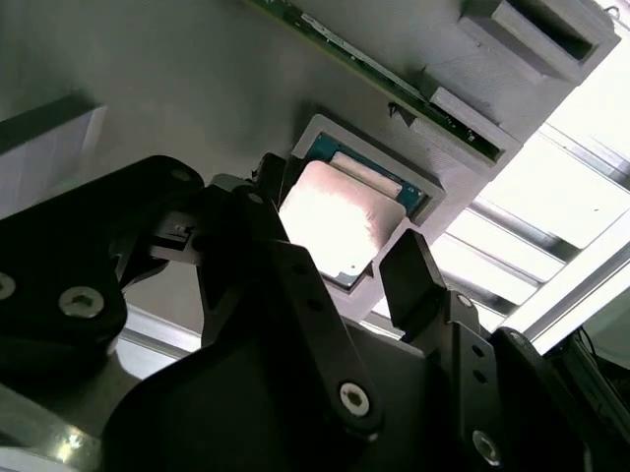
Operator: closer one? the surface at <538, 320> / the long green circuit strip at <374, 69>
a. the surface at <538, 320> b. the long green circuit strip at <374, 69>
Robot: b
